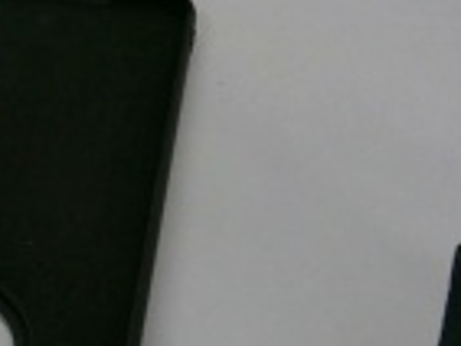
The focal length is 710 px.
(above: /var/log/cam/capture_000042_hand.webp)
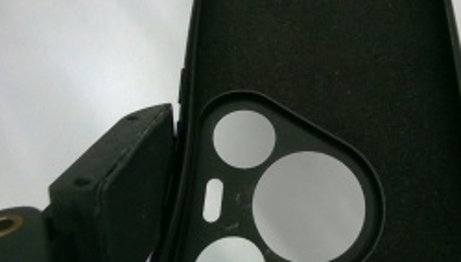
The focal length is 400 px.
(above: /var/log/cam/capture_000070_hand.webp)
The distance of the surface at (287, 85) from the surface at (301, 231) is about 10 cm.
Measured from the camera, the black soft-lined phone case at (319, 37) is 10 cm away.
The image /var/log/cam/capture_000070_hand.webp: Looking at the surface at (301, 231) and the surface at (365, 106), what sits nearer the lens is the surface at (365, 106).
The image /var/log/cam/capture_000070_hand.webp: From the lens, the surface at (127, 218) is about 7 cm away.
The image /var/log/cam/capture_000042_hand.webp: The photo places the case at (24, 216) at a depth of 18 cm.
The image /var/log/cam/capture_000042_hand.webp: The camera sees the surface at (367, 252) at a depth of 19 cm.
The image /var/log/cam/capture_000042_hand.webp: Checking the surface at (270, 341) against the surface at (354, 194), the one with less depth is the surface at (270, 341).
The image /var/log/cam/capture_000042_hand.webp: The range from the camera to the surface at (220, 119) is 21 cm.
